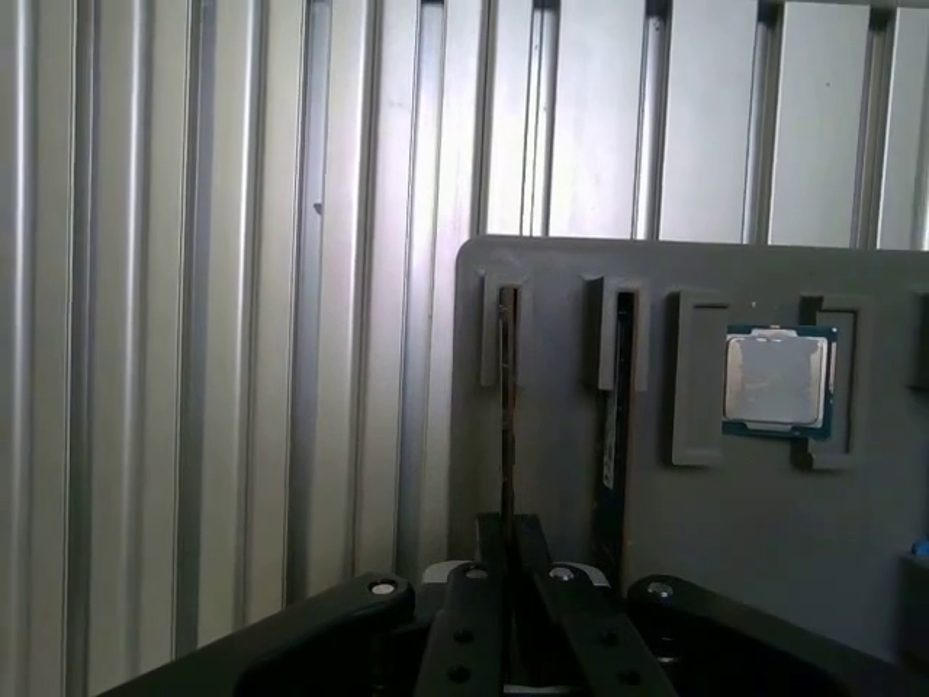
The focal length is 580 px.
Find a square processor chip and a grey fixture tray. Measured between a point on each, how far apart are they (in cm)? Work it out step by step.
Square processor chip: at (778, 366), depth ≈ 18.7 cm
Grey fixture tray: at (799, 529), depth ≈ 20.0 cm
Difference across the image ≈ 5.9 cm
Depth difference = 20.0 − 18.7 = 1.3 cm
Straight-line distance = √(difference across the image² + depth difference²) = √(5.9² + 1.3²) = 6.0 cm
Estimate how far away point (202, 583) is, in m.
0.208
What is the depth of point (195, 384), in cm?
20.4
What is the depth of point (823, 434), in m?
0.187
